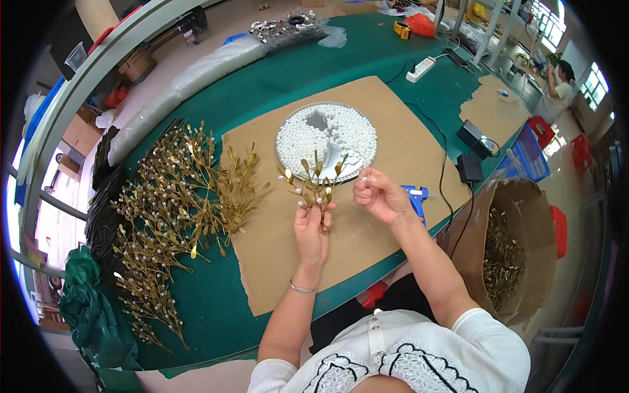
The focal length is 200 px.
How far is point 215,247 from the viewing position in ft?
1.47

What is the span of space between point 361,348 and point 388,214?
0.23m

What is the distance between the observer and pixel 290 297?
34.6 cm

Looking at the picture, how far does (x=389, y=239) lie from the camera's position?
0.42 meters

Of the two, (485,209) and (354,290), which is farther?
(485,209)

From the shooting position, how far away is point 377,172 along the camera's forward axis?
0.35 meters

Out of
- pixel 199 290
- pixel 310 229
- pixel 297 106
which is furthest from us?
pixel 297 106

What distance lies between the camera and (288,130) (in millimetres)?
528

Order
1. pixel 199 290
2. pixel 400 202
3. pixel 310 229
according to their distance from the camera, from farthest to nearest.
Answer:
pixel 199 290 > pixel 310 229 > pixel 400 202

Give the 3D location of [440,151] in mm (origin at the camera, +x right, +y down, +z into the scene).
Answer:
(348, -118, 484)

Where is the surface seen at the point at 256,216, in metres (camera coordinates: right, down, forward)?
(-0.142, 0.055, 0.461)

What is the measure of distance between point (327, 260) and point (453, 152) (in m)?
0.48

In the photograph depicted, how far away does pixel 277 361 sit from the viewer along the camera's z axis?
0.25 m

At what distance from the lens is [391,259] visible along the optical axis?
411mm

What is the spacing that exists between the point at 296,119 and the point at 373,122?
0.706ft

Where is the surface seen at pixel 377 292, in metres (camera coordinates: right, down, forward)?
(0.233, 0.379, 0.675)

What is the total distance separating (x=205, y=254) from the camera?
1.448ft

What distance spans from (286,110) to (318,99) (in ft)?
0.34

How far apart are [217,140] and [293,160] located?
273mm

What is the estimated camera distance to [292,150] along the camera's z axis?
1.657 ft

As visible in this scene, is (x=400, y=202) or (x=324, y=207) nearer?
(x=400, y=202)

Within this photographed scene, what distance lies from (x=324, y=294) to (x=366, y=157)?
1.100 ft

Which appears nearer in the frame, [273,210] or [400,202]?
[400,202]
